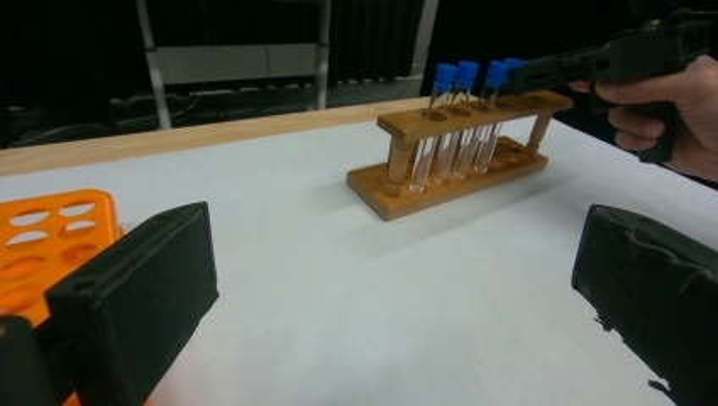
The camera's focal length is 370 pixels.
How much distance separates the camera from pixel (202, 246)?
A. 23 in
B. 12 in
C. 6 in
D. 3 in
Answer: D. 3 in
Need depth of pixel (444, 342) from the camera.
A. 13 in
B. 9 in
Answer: B. 9 in
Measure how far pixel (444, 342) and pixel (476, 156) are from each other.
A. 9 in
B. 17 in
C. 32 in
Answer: A. 9 in
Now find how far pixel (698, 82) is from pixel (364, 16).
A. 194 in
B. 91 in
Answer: B. 91 in
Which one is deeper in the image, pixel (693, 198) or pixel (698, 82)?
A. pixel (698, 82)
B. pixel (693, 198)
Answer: B. pixel (693, 198)
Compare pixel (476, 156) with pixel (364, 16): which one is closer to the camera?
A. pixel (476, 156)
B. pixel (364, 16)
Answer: A. pixel (476, 156)
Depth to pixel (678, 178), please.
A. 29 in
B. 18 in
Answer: B. 18 in
